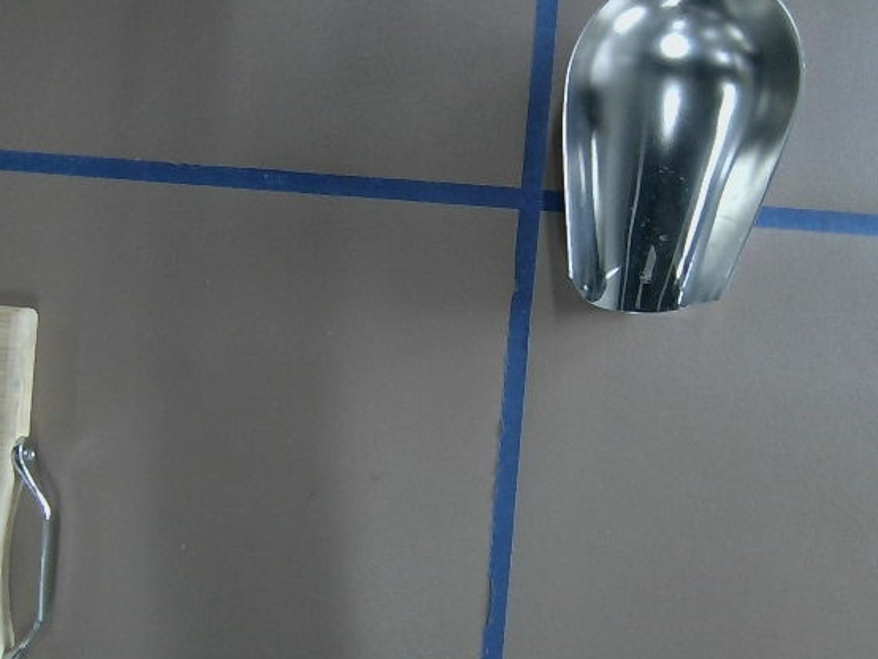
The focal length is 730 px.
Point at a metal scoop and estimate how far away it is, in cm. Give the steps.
Position in the image: (682, 87)
Edges: (564, 95), (788, 125)
Apparent span = √((788 − 564)² + (125 − 95)²) = 226 px
Real span ≈ 9.5 cm
Depth = focal length × real span ÷ apparent span = 730 × 9.5 ÷ 226 = 30.7 cm
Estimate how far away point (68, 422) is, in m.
0.357
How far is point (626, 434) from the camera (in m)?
0.349
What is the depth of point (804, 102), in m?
0.345
